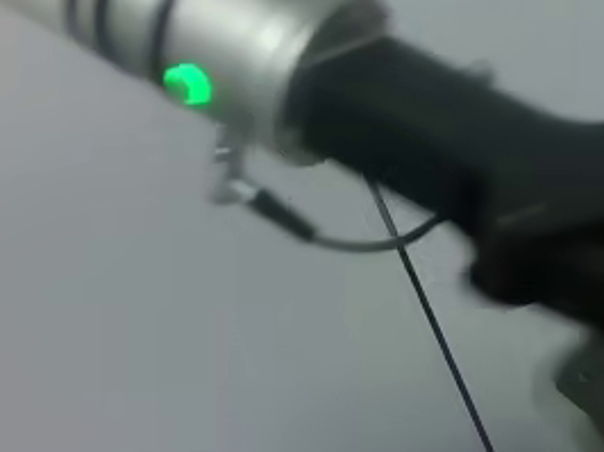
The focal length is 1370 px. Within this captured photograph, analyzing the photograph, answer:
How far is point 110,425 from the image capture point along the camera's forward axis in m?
0.820

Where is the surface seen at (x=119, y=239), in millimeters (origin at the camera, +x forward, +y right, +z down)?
(801, -105, 8)

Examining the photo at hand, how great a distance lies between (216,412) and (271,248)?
4.12 inches

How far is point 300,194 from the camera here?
810 mm

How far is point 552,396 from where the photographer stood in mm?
451

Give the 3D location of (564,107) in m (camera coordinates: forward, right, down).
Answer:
(0.817, 0.157, -0.071)

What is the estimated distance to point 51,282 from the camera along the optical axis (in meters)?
0.800

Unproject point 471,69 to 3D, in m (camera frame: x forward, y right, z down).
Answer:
(0.806, 0.099, -0.092)

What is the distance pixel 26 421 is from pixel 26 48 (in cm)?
21.5

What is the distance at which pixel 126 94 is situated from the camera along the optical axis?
78.7 cm

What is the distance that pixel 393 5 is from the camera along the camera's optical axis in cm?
79.5

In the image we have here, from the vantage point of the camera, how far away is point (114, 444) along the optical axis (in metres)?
0.821

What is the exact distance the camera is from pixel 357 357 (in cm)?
83.2

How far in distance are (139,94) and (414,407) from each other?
25.2 centimetres

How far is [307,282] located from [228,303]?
1.92 inches

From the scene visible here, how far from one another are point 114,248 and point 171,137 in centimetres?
7.2

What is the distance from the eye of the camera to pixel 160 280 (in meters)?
0.808

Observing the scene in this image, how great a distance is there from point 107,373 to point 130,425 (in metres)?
0.035
